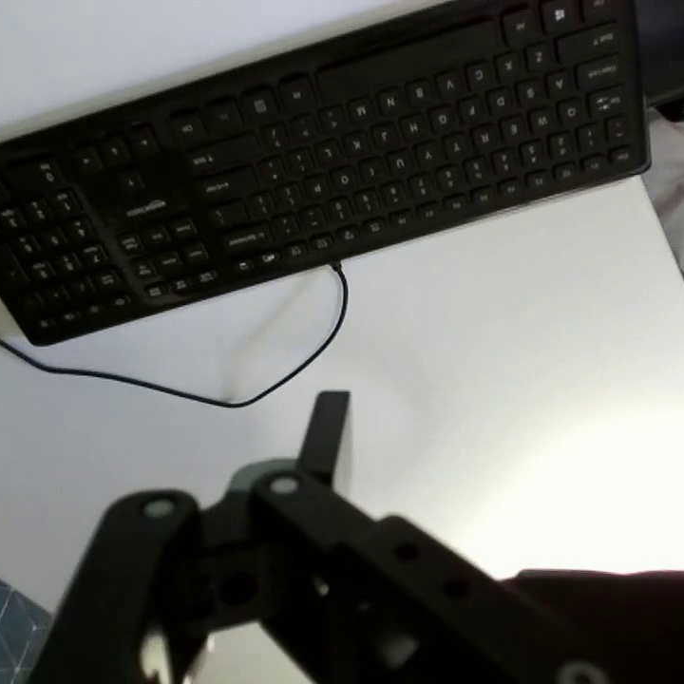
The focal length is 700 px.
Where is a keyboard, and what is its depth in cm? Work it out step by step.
Position in the image: (450, 115)
Opposite edges: (271, 58), (331, 262)
Size in the image = √((331 − 271)² + (262 − 58)²) = 213 px
True size ≈ 13.5 cm
Distance = focal length × true size / size in the image = 700 × 13.5 / 213 = 44.4 cm
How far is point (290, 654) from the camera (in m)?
0.112
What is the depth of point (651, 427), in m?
0.630
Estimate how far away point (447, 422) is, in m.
0.605
